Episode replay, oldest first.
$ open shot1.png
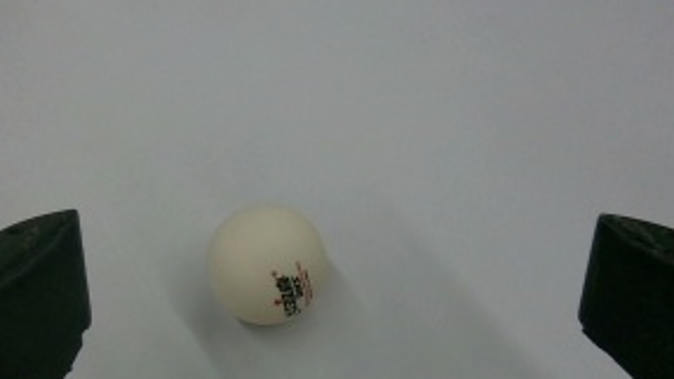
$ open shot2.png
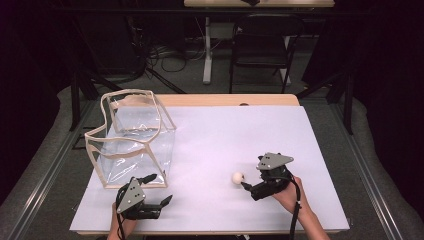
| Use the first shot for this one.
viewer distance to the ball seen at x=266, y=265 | 15.2 cm. |
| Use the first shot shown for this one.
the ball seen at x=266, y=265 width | 3.8 cm. |
